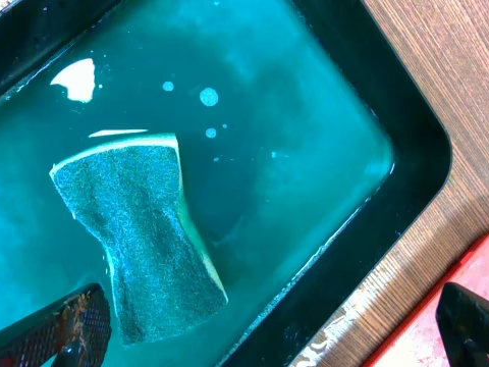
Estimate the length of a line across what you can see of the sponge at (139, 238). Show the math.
Actual span ~ 8.9 cm
Edges: (109, 143), (170, 335)
Span in pixels = sqrt((170 - 109)**2 + (335 - 143)**2) = 201 px
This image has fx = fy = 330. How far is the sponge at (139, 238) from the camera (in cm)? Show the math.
Depth = focal length * actual span / span in pixels = 330 * 8.9 / 201 = 14.6 cm
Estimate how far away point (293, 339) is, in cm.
17.0
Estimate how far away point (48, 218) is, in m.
0.157
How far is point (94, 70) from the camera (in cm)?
15.7
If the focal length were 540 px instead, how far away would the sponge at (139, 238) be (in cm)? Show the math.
Depth = focal length * actual span / span in pixels = 540 * 8.9 / 201 = 23.9 cm
